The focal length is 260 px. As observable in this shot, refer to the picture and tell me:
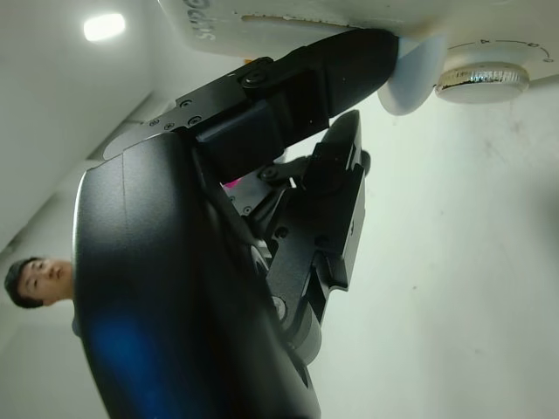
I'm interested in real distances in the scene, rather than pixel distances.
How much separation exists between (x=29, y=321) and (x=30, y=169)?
1.42m

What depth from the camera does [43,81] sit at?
2.34 m

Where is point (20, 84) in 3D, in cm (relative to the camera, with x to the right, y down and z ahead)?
(-220.3, -103.5, 220.1)

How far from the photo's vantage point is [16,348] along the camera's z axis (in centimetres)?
175.0

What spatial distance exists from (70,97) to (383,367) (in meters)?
3.37

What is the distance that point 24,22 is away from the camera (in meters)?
2.10

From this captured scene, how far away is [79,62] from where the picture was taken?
8.372 ft

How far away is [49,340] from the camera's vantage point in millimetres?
1758

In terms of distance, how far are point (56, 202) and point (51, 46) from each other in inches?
58.30

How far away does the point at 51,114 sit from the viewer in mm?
2458

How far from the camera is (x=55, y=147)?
2.56 metres

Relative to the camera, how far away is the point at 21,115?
7.434ft

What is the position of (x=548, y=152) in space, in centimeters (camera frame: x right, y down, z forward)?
(13.3, -2.4, 12.1)

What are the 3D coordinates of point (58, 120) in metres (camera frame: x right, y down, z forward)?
(-2.101, -0.804, 2.525)

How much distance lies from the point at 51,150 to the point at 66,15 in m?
1.28

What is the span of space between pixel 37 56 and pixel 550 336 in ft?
11.10

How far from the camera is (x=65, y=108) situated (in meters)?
2.54
